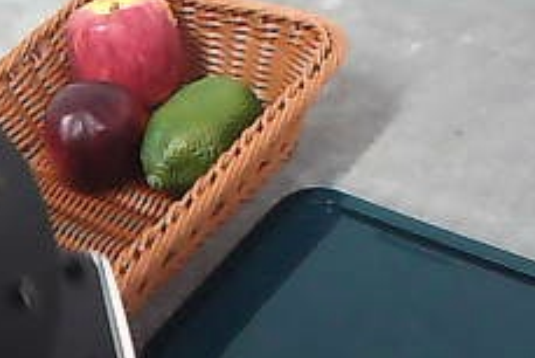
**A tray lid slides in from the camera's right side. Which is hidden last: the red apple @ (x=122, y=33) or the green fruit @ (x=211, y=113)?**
the red apple

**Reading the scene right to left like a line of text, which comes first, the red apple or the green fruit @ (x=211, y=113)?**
the green fruit

